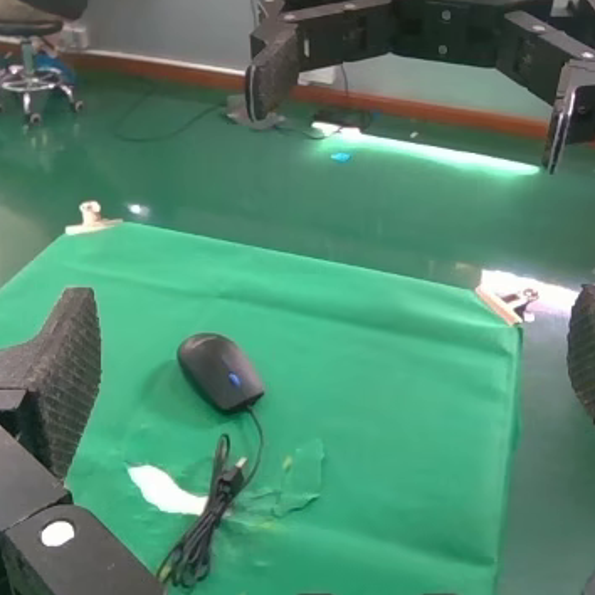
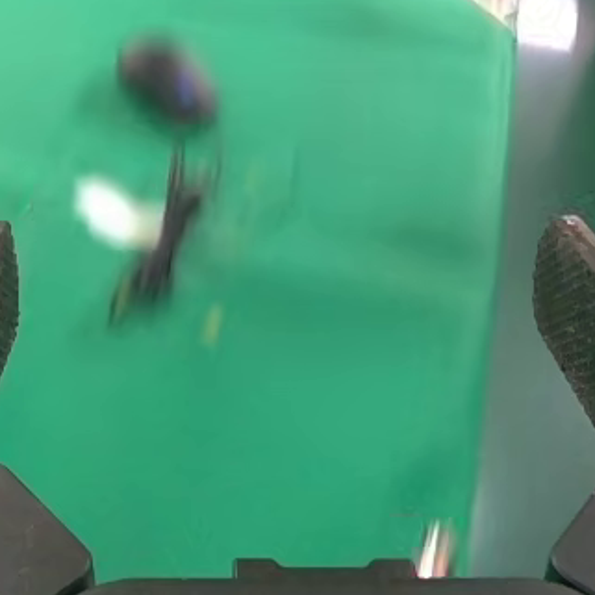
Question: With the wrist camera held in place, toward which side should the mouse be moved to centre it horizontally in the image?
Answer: right

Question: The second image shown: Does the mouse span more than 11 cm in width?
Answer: No

